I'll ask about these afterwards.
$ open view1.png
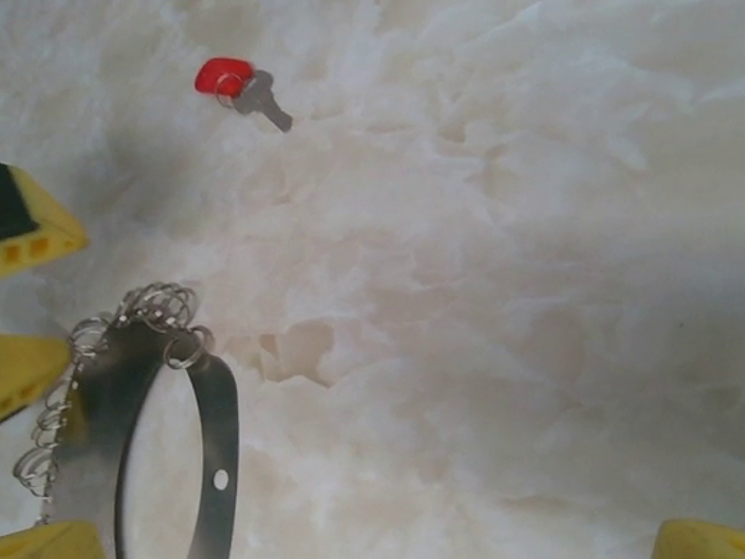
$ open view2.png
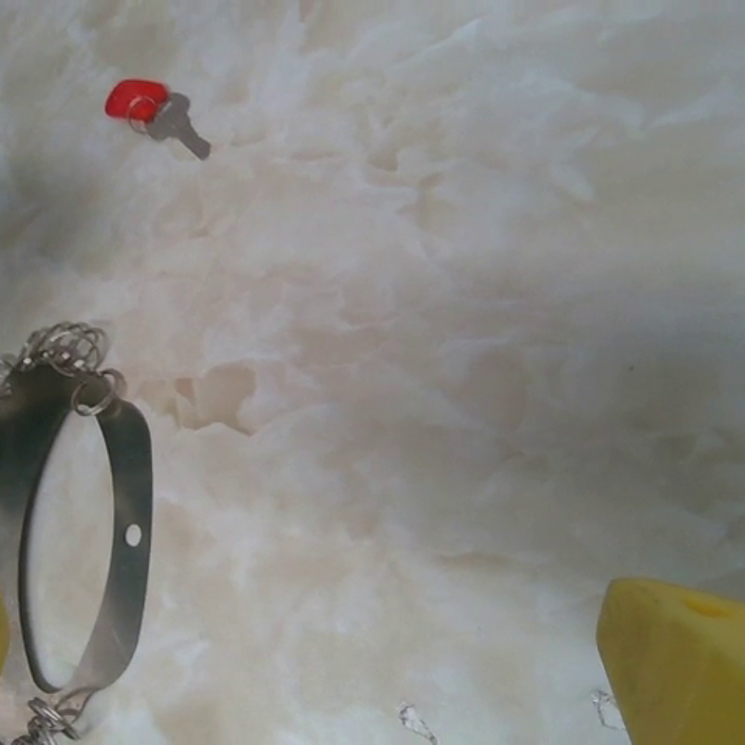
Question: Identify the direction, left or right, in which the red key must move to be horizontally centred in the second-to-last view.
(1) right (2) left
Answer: 1

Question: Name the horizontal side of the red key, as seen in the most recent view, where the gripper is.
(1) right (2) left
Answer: 1

